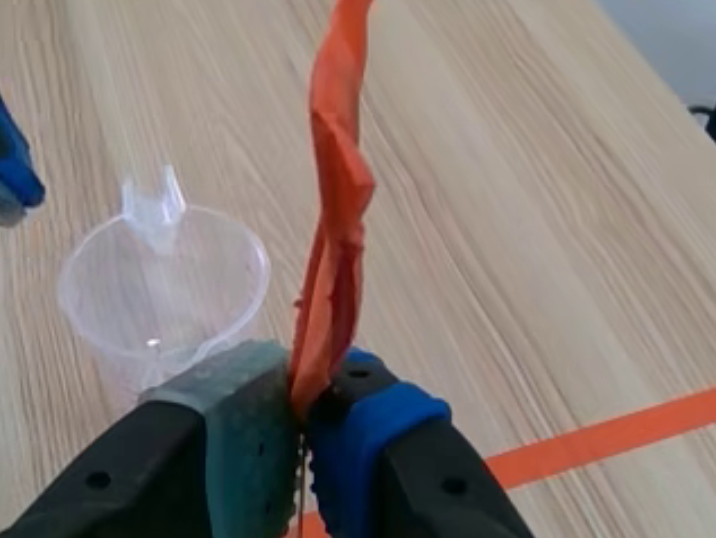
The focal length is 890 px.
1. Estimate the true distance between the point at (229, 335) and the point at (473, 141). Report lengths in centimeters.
27.6
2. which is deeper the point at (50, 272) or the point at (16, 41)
point at (16, 41)
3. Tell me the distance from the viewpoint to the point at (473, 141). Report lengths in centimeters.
59.6
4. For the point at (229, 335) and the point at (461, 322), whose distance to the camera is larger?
point at (461, 322)
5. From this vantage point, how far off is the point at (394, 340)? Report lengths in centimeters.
49.2
